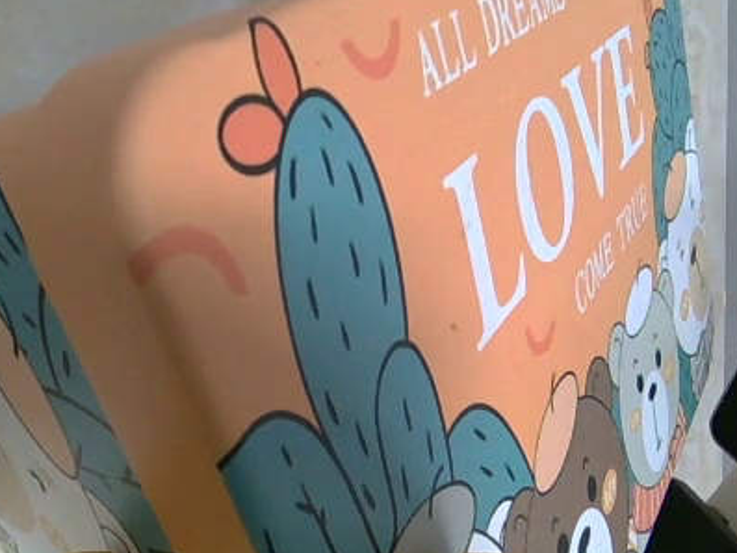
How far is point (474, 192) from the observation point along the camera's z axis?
0.321 ft

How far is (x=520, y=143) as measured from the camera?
0.359 ft

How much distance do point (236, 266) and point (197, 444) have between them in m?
0.016

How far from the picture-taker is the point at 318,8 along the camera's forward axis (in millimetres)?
73

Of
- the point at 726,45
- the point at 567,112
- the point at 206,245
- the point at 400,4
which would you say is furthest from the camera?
the point at 726,45

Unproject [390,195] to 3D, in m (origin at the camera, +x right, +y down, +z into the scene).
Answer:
(0.002, -0.009, 0.082)

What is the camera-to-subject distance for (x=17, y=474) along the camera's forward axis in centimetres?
9.2

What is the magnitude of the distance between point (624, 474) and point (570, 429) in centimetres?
3.2

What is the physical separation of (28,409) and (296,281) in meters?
0.037

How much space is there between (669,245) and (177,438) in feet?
0.467

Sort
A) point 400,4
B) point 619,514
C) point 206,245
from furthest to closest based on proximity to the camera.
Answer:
point 619,514, point 400,4, point 206,245

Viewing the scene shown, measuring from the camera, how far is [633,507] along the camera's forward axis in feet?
0.510

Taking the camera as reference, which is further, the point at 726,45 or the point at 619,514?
the point at 726,45

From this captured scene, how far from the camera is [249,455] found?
6.3 cm

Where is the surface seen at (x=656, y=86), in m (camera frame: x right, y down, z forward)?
(0.061, -0.040, 0.166)

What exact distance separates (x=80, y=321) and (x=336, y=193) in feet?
0.092

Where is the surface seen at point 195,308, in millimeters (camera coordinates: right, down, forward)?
(-14, 3, 58)

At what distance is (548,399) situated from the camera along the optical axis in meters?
0.118

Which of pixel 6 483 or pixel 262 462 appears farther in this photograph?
pixel 6 483

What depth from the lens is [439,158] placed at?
90 millimetres

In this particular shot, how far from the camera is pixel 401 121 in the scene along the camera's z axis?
0.275 ft

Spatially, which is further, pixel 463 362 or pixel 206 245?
pixel 463 362

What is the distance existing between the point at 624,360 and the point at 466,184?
0.071 meters
